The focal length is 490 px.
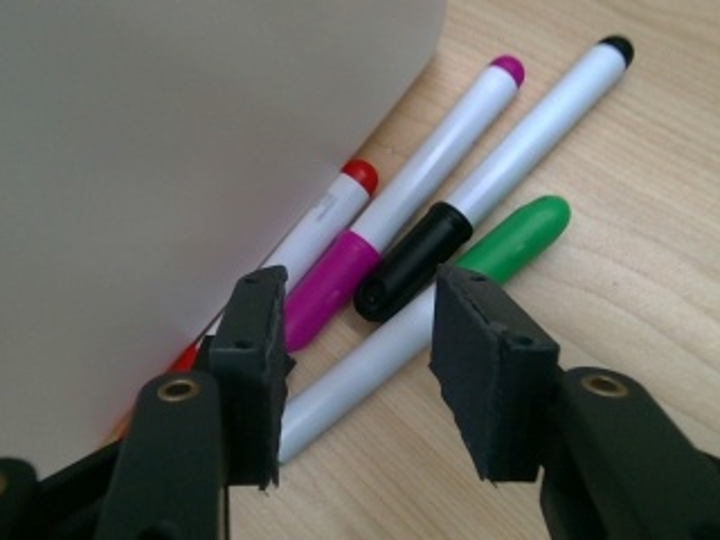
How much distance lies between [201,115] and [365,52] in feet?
0.193

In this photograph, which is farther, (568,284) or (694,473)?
(568,284)

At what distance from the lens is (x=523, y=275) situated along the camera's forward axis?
0.174 meters

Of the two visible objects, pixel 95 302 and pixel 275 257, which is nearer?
pixel 95 302

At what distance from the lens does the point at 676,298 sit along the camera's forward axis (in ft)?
0.552

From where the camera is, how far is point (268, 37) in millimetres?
101

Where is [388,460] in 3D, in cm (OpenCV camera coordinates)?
(0.9, 6.3, 16.3)

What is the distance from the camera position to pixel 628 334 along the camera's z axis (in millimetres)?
167

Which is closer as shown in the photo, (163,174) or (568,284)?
(163,174)

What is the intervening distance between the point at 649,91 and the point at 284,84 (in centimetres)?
14.4

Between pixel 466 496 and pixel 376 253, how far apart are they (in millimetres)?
83

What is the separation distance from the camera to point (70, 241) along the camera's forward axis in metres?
0.092

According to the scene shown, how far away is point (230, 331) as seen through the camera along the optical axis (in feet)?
0.256

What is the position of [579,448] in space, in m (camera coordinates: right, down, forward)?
(0.028, 0.023, 0.066)

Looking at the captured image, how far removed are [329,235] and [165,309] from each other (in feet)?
0.200

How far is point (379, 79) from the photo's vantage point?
0.155 m

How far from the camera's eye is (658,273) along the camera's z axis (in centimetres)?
17.1
